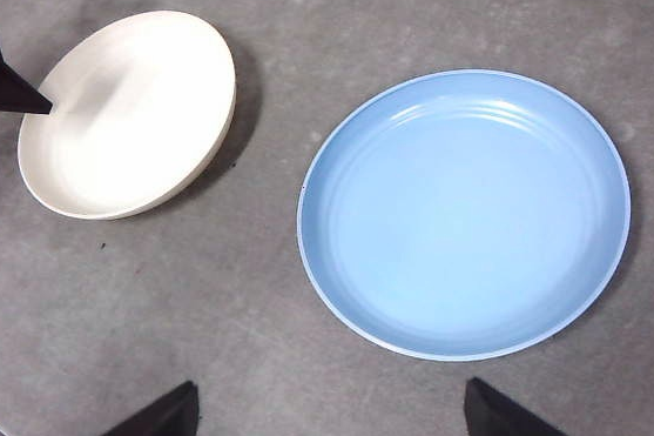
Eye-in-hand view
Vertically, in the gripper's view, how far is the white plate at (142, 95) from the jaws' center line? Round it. For the arm to point straight at the white plate at (142, 95), its up/down shift in the gripper's own frame is 5 cm up.
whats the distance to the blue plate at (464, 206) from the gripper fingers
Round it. The distance from the fingertips to the blue plate at (464, 206) is 25 cm.
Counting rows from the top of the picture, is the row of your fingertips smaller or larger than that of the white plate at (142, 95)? The row number is larger for the fingertips.
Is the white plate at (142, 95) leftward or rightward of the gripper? Relative to my fingers, the white plate at (142, 95) is on my left.
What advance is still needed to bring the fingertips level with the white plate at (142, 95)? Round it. Along where the gripper points, the separation between its tips and the white plate at (142, 95) is 38 cm.
